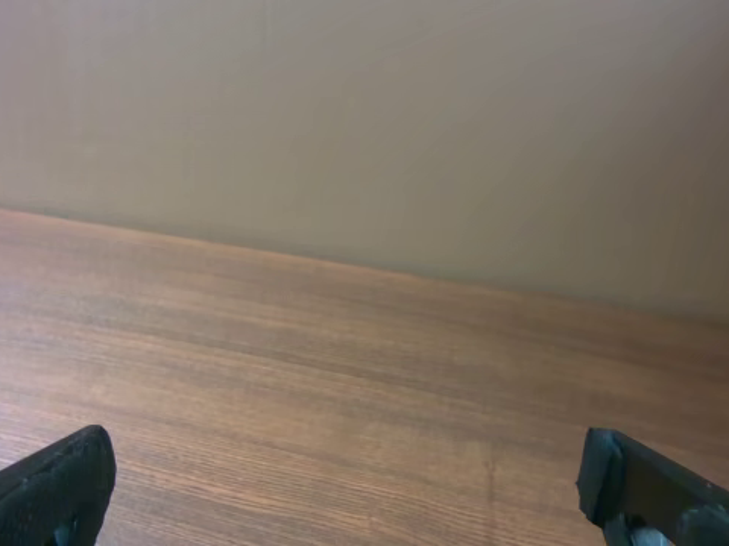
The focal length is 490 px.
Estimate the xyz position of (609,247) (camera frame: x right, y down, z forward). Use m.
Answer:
(0.297, -0.030, 0.600)

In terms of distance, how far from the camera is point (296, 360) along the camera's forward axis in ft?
1.439

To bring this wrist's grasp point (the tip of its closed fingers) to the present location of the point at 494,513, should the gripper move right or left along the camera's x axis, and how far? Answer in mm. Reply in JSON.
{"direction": "right", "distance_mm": 85}

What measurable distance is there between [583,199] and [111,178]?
23.90 inches

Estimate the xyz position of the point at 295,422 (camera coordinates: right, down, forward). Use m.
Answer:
(-0.052, 0.112, 0.369)

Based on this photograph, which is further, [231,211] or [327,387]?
[231,211]

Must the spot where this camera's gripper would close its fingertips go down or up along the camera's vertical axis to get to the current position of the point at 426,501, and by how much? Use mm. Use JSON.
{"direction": "down", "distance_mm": 113}

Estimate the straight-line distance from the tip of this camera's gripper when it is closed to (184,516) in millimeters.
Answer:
244

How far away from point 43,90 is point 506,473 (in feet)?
2.278

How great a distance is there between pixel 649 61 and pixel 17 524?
2.036 feet

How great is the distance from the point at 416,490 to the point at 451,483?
0.085 ft

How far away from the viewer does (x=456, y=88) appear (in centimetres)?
55.2

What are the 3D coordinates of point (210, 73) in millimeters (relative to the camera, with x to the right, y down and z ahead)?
(-185, -239, 583)

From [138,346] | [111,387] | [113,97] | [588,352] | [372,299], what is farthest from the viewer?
[113,97]

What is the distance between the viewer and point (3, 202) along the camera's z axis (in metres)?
0.699

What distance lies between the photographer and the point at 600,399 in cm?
43.8

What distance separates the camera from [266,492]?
30.9 centimetres

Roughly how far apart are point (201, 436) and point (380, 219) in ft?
1.192

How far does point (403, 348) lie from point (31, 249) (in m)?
0.460

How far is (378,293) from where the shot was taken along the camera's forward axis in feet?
1.882

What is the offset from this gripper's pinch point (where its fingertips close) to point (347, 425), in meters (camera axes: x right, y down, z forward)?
(-0.011, 0.080, 0.277)

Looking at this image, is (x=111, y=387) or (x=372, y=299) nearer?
(x=111, y=387)

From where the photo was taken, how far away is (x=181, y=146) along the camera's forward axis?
626 millimetres

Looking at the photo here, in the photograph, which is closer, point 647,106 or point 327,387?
point 327,387

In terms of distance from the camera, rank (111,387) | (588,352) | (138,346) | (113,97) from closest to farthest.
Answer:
1. (111,387)
2. (138,346)
3. (588,352)
4. (113,97)

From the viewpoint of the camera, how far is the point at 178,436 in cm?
34.3

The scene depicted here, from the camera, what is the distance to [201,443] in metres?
0.339
